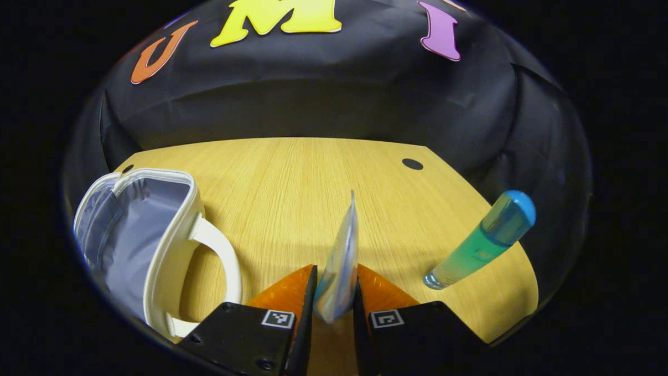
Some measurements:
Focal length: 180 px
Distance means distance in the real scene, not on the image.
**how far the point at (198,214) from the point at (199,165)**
22.8 cm

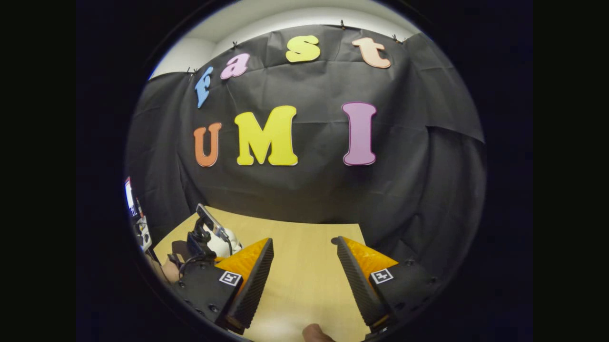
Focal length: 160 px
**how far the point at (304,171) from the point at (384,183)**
41.6 cm

